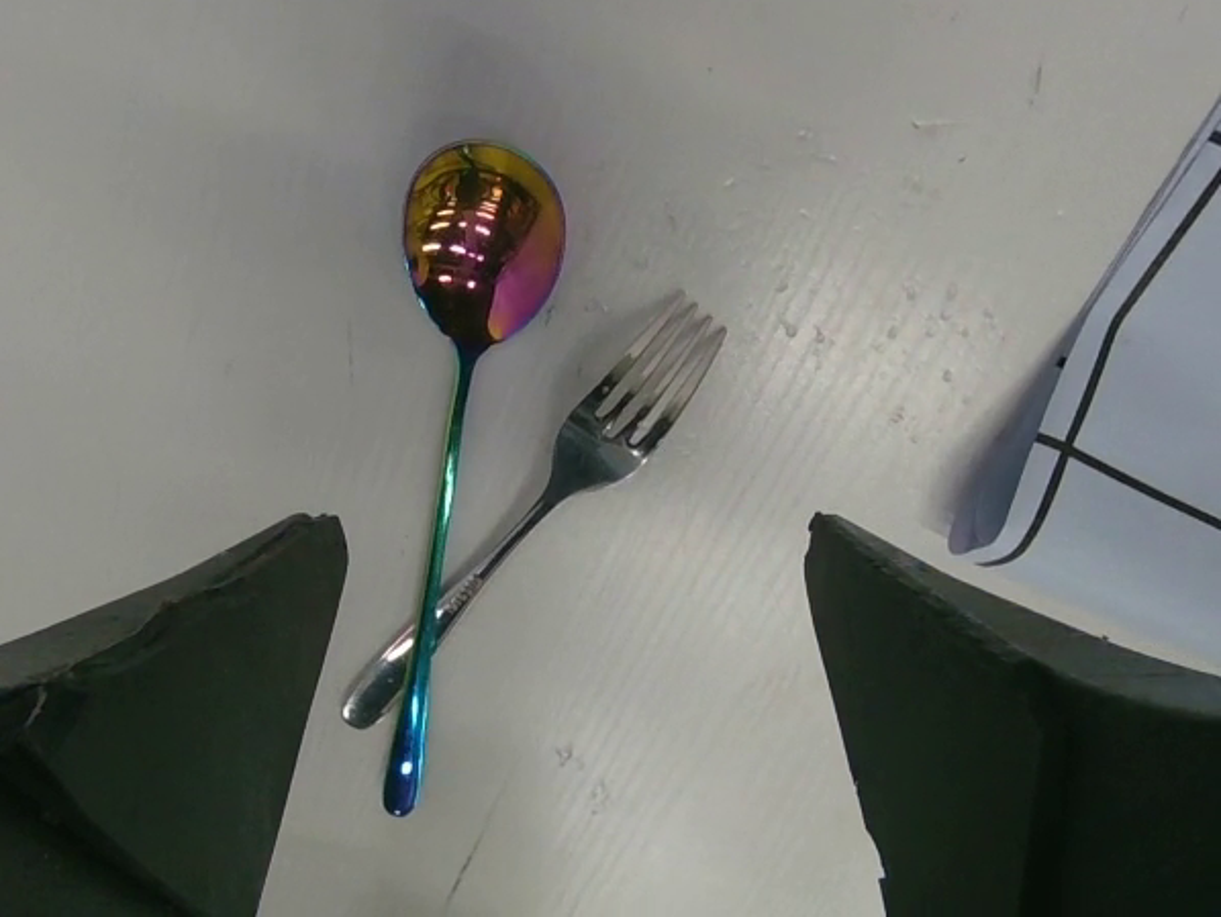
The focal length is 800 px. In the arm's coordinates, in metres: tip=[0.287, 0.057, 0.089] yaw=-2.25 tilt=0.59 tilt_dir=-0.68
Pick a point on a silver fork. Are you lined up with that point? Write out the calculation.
Silver fork: at (615, 427)
Going straight down, the gripper lands at: (572, 436)
Offset right in the image ≈ 0.011 m
Offset up in the image ≈ 0.002 m
Image right, in the arm's axes = (cos(yaw), sin(yaw)) = (cos(-2.25), sin(-2.25)) = (-0.628, -0.778)
Image up, in the arm's axes = (-sin(yaw), cos(yaw)) = (0.778, -0.628)
Move = offset right * image right + offset up * image up = 0.011 * (-0.628, -0.778) + 0.002 * (0.778, -0.628) = (-0.005, -0.010) m
Target = tip + move = (0.287, 0.057) + (-0.005, -0.010) = (0.282, 0.047) m
Distance to move = sqrt((-0.005)^2 + (-0.010)^2) = 0.011 m
Lined up (within 0.02 m)? 0.011 < 0.02, so yes
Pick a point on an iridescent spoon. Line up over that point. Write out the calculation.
Iridescent spoon: at (482, 211)
Going straight down, the gripper lands at: (572, 436)
Offset right in the image ≈ -0.019 m
Offset up in the image ≈ 0.058 m
Image right, in the arm's axes = (cos(yaw), sin(yaw)) = (cos(-2.25), sin(-2.25)) = (-0.628, -0.778)
Image up, in the arm's axes = (-sin(yaw), cos(yaw)) = (0.778, -0.628)
Move = offset right * image right + offset up * image up = -0.019 * (-0.628, -0.778) + 0.058 * (0.778, -0.628) = (0.057, -0.022) m
Target = tip + move = (0.287, 0.057) + (0.057, -0.022) = (0.344, 0.035) m
Distance to move = sqrt(0.057^2 + (-0.022)^2) = 0.061 m
Lined up before the move (within 0.02 m)? 0.061 >= 0.02, so no
